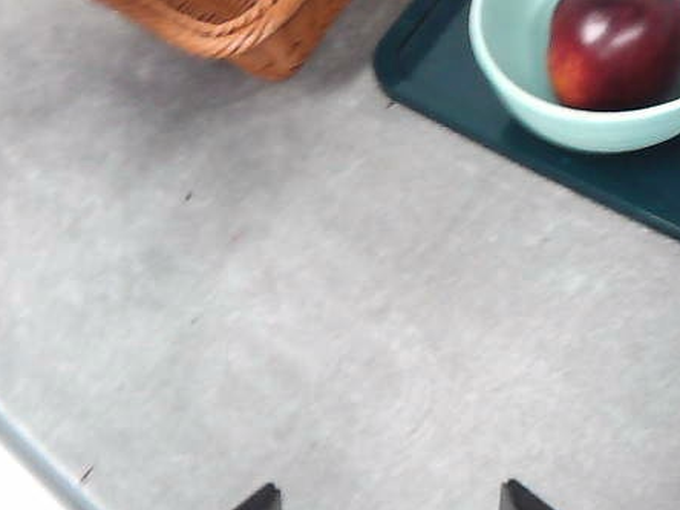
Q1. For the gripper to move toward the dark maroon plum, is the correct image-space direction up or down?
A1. up

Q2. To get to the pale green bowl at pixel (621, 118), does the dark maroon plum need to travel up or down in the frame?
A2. down

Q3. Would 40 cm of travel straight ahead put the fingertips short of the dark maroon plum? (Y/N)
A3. N

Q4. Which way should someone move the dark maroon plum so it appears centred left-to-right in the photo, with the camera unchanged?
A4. left

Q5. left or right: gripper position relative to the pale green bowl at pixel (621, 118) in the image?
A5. left

